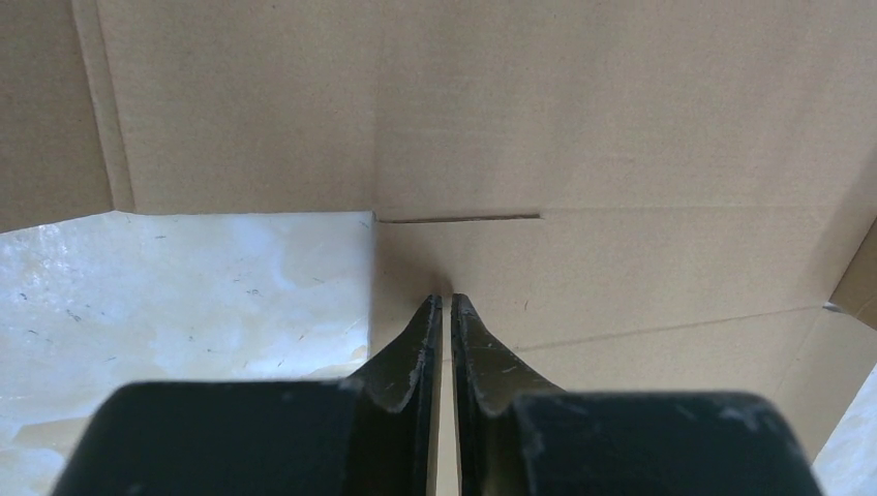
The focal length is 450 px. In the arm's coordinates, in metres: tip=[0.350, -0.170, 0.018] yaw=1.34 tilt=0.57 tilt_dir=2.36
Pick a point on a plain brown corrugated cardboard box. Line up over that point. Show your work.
Plain brown corrugated cardboard box: at (637, 138)
Going straight down, the gripper lands at: (440, 298)
Error right in the picture ≈ 0.070 m
Error up in the picture ≈ 0.051 m
Picture right, in the arm's axes = (cos(yaw), sin(yaw)) = (cos(1.34), sin(1.34)) = (0.229, 0.973)
Picture up, in the arm's axes = (-sin(yaw), cos(yaw)) = (-0.973, 0.229)
Move = error right * picture right + error up * picture up = 0.070 * (0.229, 0.973) + 0.051 * (-0.973, 0.229) = (-0.034, 0.080) m
Target = tip + move = (0.350, -0.170) + (-0.034, 0.080) = (0.316, -0.090) m
Distance to move = sqrt((-0.034)^2 + 0.080^2) = 0.087 m
Already lined up (within 0.02 m)? 0.087 >= 0.02, so no
